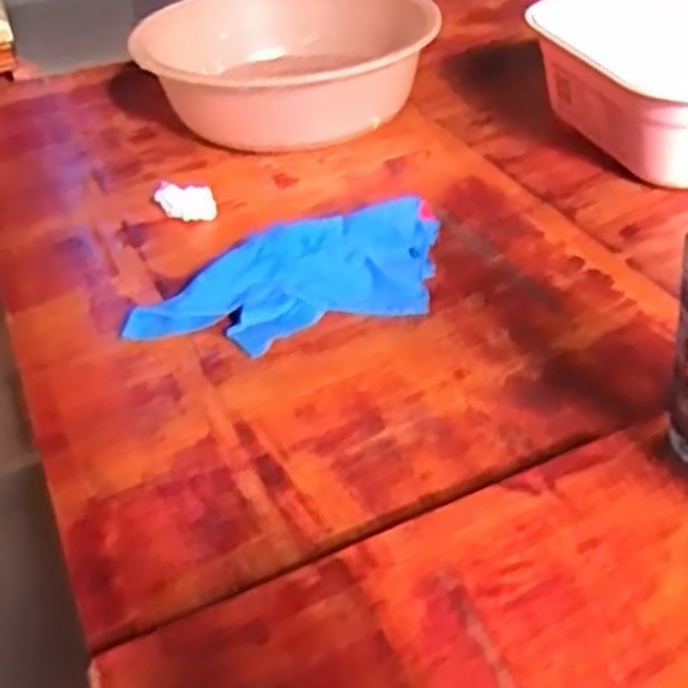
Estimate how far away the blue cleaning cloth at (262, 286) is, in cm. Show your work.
Edge pixels: (121, 328), (432, 248)
Real size ~ 25.8 cm
Size in pixels = sqrt((432 - 121)**2 + (328 - 248)**2) = 321 px
Focal length ~ 940 px
Distance from the camera = focal length * real size / size in pixels = 940 * 25.8 / 321 = 75.6 cm
